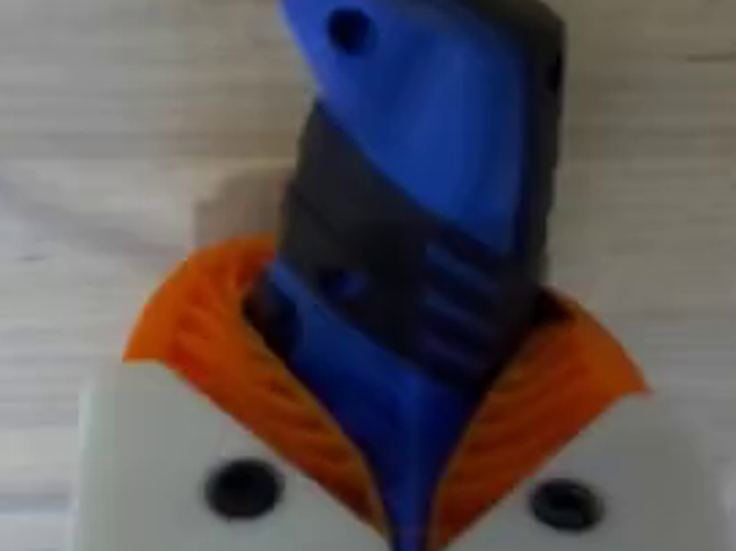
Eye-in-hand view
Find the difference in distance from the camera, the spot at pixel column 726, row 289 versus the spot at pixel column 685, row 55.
3.0 cm

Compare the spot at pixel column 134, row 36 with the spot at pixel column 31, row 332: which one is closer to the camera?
the spot at pixel column 134, row 36

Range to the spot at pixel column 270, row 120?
18.2 cm

